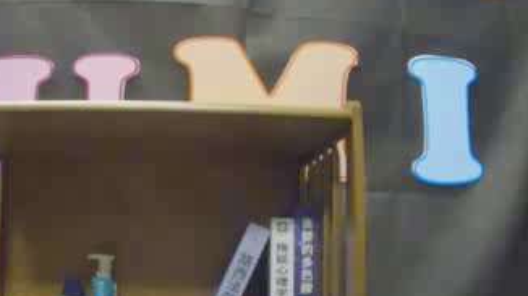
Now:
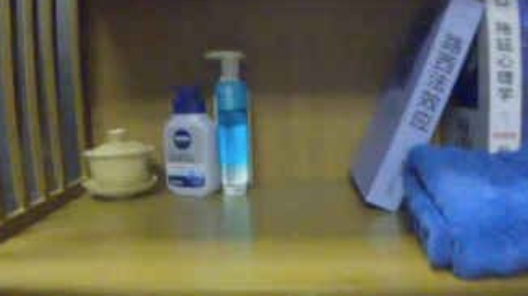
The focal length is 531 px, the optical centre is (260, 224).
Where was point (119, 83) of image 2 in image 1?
[26, 266]
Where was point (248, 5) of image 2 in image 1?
[123, 209]
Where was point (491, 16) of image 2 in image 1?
[274, 239]
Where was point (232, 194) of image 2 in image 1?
out of view
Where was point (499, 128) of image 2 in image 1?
out of view
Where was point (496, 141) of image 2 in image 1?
out of view
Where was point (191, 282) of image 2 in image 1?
out of view
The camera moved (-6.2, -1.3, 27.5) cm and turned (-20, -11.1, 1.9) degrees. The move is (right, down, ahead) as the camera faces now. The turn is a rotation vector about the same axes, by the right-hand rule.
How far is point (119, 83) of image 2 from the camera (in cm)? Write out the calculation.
In image 1: (26, 266)
Lens distortion: too large to triangulate
Depth ~ 67.1 cm
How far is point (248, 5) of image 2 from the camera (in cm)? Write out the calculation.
In image 1: (123, 209)
Lens distortion: too large to triangulate
Depth ~ 63.0 cm
